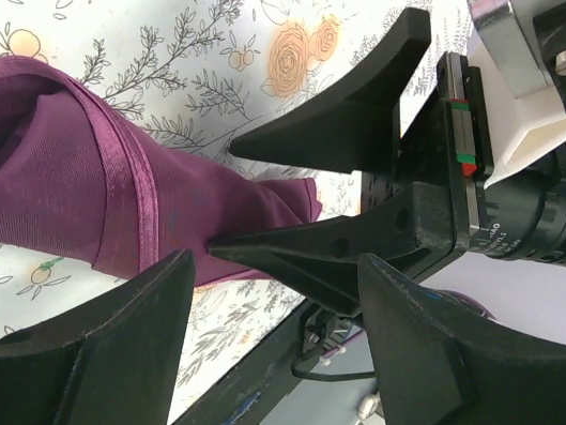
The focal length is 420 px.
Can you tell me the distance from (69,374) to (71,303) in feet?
0.50

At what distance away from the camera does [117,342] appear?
0.264ft

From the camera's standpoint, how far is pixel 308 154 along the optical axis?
0.769 feet

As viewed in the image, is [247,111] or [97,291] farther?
[247,111]

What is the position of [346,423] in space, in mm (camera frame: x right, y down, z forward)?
(120, 399, 794)

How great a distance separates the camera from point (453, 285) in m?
0.75

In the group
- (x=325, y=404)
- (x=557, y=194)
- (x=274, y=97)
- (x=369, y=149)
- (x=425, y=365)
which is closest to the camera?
(x=425, y=365)

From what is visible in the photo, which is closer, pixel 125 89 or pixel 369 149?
pixel 125 89

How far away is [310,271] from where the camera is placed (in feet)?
0.65

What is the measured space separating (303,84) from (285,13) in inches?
1.99

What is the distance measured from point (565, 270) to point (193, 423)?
576mm

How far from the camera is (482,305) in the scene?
722 millimetres

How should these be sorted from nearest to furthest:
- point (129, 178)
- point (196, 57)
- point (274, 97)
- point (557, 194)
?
point (129, 178) < point (557, 194) < point (196, 57) < point (274, 97)

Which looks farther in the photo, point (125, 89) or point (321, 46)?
point (321, 46)

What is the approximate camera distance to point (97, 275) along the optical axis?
20.2 centimetres

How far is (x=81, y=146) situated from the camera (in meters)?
0.14

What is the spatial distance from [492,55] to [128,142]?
11.6cm

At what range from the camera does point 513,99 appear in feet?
0.44

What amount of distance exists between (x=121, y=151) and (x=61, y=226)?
0.03m

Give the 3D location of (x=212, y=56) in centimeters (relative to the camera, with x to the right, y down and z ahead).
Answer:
(-3.5, -7.8, 20.8)

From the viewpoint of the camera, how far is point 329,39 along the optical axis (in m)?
0.28

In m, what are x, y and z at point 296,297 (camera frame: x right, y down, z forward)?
(0.013, 0.079, 0.396)

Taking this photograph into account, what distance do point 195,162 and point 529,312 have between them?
26.86 inches
